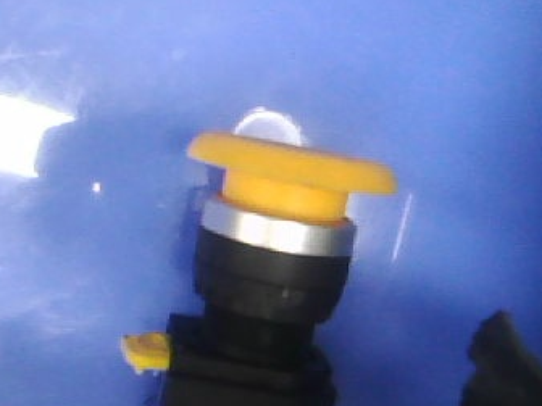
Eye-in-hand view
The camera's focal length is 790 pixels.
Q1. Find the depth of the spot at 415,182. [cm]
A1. 17.0

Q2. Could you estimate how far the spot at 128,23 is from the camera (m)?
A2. 0.160

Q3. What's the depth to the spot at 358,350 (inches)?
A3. 6.7

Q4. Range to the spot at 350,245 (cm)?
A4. 14.5

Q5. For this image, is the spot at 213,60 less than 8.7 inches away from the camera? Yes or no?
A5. yes

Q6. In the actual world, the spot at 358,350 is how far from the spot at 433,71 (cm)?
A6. 6.0

